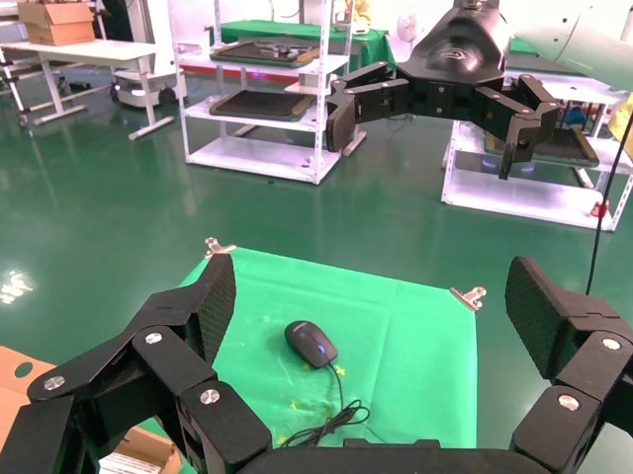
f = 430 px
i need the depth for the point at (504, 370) About 1.380 meters
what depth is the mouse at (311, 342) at About 0.738 meters
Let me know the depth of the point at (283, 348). About 0.775 meters
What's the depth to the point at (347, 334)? About 0.807 meters
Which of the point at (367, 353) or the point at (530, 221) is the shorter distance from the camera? The point at (367, 353)
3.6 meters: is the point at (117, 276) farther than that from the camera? No
